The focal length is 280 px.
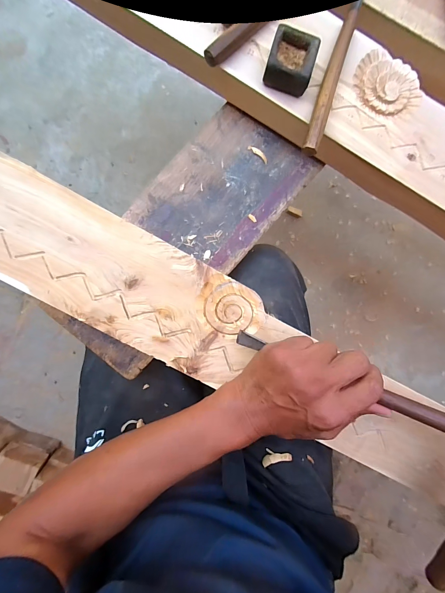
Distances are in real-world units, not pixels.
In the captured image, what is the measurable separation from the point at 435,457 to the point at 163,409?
35.8 centimetres

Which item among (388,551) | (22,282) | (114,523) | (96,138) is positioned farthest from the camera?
(388,551)

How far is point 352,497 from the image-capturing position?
3.285ft

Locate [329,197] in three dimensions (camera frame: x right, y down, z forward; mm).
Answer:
(352, -326, 924)

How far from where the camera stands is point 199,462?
0.275 meters

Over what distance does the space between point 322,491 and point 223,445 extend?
19.6 cm

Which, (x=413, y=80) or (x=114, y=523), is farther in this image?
(x=413, y=80)

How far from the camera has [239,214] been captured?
36.4cm

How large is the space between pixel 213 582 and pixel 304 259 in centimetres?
84.5

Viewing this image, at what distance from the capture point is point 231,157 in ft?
1.184

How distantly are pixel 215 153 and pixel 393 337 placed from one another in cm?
94.2

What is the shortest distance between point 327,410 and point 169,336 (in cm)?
17.3

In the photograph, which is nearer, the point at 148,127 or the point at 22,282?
the point at 22,282

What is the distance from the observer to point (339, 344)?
0.956 m

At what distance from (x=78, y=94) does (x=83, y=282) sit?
87.5cm

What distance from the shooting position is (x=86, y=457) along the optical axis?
28.1 cm

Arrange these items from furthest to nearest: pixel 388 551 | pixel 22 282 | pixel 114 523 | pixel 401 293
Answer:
pixel 388 551
pixel 401 293
pixel 22 282
pixel 114 523

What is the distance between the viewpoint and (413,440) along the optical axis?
34.5 centimetres

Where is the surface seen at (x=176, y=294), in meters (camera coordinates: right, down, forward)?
(-0.050, -0.003, 0.305)

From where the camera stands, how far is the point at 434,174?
32.8cm

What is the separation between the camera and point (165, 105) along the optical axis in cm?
88.1

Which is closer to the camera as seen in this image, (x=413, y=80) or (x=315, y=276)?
(x=413, y=80)

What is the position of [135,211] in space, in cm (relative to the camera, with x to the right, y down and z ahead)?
(-10.8, -10.6, 34.9)
